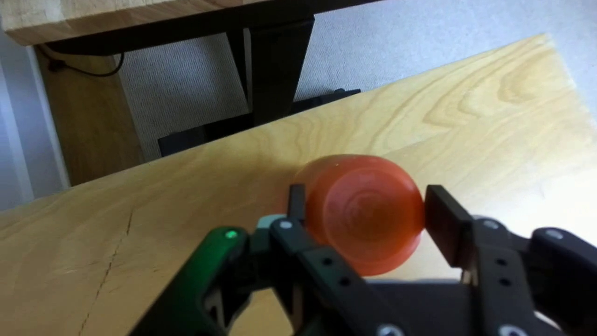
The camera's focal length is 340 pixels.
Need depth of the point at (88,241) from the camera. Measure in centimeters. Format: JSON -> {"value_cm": 28}
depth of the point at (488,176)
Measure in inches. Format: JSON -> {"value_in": 13}
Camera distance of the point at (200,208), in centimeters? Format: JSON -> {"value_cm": 30}
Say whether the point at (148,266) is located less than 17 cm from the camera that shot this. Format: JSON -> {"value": false}
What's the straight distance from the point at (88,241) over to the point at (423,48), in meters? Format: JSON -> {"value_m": 1.28}
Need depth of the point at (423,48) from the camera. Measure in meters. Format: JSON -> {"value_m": 1.27}
